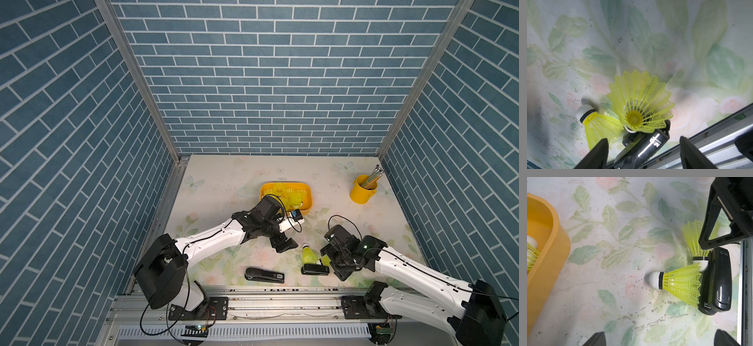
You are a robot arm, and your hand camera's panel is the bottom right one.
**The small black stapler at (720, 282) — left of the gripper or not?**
Nope

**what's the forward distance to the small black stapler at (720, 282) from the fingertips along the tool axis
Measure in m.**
The axial distance from the jaws to the small black stapler at (720, 282) is 0.100 meters.

